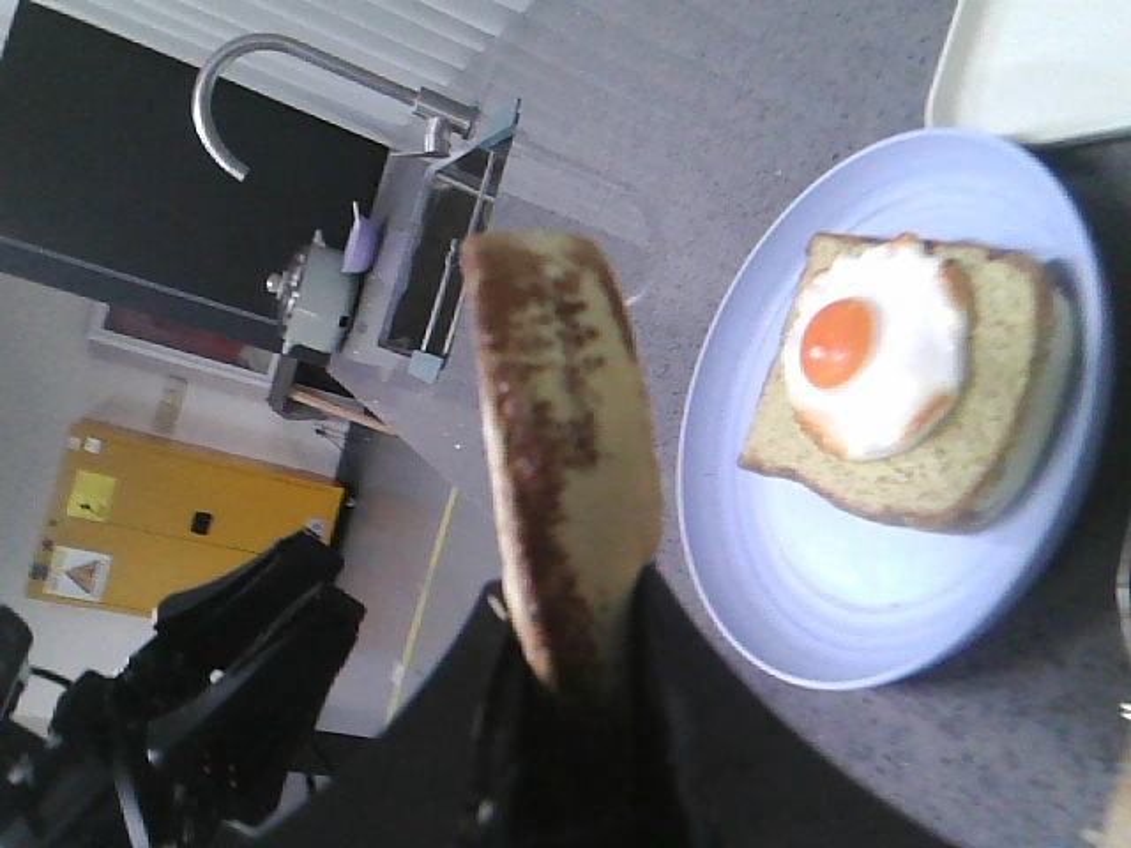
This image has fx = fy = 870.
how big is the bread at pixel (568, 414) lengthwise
about 5.4cm

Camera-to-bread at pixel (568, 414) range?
about 9.5cm

